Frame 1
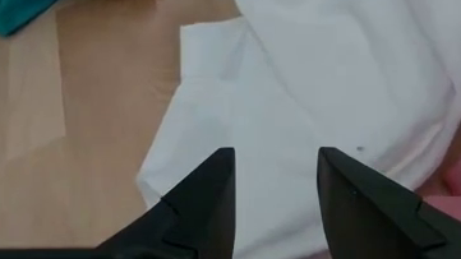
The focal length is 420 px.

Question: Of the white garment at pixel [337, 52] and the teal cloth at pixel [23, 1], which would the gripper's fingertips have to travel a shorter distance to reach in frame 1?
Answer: the white garment

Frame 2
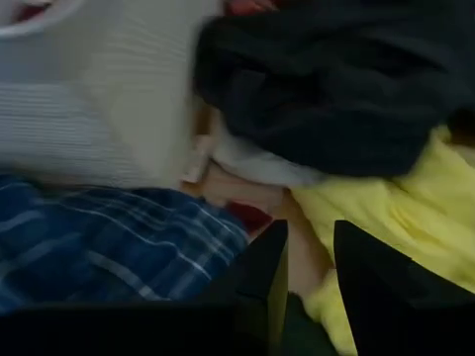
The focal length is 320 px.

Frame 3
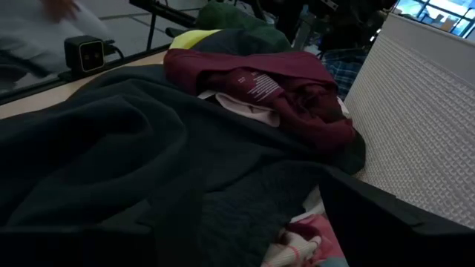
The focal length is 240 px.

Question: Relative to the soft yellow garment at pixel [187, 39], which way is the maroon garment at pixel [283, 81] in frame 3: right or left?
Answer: right

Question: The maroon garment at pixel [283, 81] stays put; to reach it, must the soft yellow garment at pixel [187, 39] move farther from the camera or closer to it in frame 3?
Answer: closer

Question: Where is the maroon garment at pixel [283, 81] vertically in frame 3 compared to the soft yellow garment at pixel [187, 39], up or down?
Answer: down

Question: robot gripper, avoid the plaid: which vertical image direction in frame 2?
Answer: up

